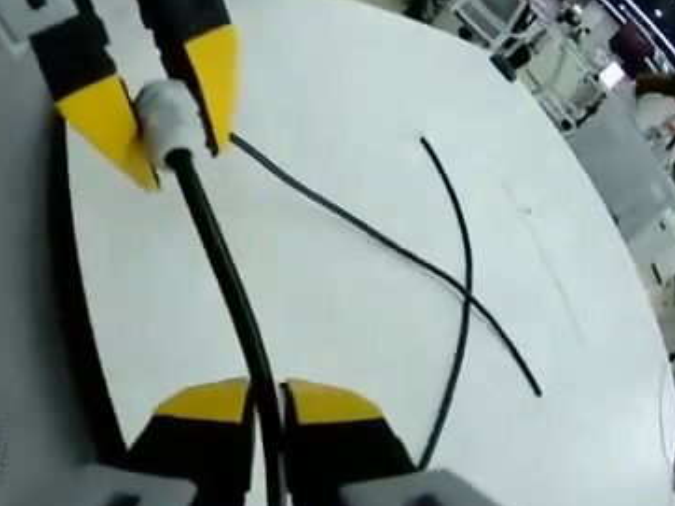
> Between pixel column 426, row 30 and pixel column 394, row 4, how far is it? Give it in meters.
around 3.138 m
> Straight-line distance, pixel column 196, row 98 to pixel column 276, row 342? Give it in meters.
around 0.178 m
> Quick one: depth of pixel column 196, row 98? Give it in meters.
around 0.121 m
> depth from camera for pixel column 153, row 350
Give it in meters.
around 0.211 m
